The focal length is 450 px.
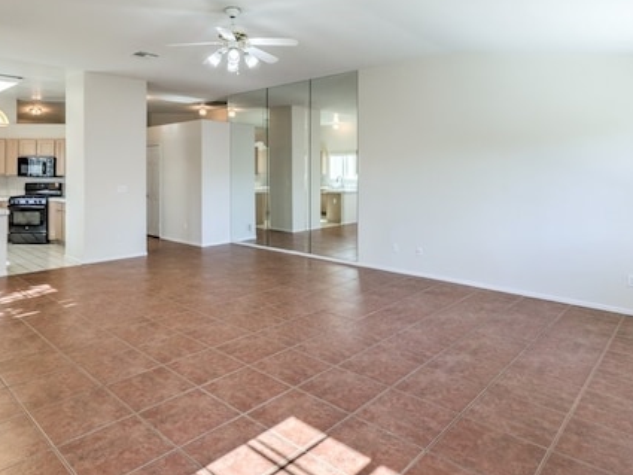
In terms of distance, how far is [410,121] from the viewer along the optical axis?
6362 millimetres

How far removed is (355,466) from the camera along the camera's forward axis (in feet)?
7.65

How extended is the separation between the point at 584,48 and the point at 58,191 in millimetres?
9487

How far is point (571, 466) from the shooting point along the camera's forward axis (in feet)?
8.08

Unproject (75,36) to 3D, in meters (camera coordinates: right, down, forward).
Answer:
(-2.71, -2.26, 4.70)

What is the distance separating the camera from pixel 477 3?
3884mm

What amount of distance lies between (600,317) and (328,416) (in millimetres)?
3536

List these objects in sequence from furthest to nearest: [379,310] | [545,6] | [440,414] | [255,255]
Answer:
[255,255] → [379,310] → [545,6] → [440,414]

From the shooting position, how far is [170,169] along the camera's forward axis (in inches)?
359

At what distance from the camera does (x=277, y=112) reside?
924 centimetres

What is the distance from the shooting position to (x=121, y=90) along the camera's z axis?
6885mm

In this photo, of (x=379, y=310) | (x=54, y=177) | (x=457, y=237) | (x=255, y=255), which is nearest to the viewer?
(x=379, y=310)

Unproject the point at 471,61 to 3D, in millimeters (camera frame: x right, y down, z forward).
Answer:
(1918, -2216, 5758)

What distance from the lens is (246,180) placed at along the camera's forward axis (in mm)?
9323

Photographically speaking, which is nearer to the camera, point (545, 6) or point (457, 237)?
point (545, 6)

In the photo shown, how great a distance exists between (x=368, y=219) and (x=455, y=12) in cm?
331

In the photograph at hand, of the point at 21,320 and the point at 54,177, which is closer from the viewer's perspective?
the point at 21,320

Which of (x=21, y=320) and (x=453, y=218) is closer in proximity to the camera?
(x=21, y=320)

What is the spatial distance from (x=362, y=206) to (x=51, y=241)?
6.37 meters

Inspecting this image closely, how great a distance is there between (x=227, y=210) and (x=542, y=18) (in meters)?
6.43

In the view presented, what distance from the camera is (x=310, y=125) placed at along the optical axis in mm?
8359

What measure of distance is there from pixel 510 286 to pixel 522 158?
5.08 feet

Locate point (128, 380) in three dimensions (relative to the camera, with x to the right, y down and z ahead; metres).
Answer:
(-1.32, 1.00, 3.09)
